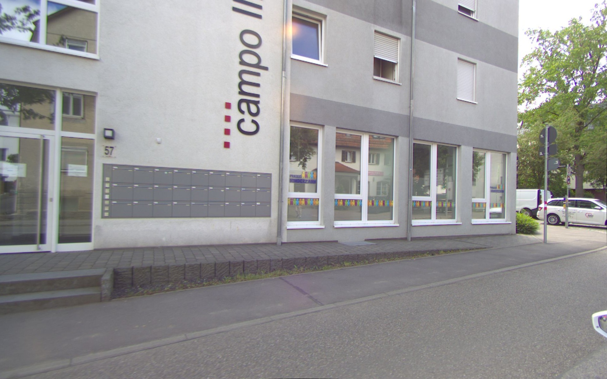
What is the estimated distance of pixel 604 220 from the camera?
15.0 metres

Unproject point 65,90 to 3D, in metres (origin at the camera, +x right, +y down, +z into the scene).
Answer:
(-4.60, -1.86, 5.96)

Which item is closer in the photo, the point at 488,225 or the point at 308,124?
the point at 308,124

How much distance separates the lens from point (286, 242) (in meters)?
7.84

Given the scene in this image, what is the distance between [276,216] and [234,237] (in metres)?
1.12

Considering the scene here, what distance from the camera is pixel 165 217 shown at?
658cm

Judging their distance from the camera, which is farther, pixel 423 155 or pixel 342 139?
pixel 423 155

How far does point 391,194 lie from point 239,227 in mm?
4879

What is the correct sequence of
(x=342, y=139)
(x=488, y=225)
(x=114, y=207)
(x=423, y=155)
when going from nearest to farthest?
(x=114, y=207) < (x=342, y=139) < (x=488, y=225) < (x=423, y=155)

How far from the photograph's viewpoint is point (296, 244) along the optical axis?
7761mm

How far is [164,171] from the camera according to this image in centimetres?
659

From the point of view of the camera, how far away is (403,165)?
9684 mm

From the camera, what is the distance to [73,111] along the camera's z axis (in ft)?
26.9

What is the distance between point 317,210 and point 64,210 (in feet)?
22.1

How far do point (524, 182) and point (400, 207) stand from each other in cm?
2071

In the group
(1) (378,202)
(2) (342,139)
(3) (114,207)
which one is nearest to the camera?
(3) (114,207)

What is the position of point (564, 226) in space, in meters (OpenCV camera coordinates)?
(11.99, 1.55, 14.45)

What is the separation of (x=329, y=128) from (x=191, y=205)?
4.03 m

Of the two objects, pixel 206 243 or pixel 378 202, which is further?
pixel 378 202

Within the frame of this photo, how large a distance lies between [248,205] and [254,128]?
5.88ft

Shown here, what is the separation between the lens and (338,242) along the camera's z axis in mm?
8148

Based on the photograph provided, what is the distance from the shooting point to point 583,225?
15325 millimetres

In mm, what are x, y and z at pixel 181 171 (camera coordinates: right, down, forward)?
(-2675, -419, 6700)
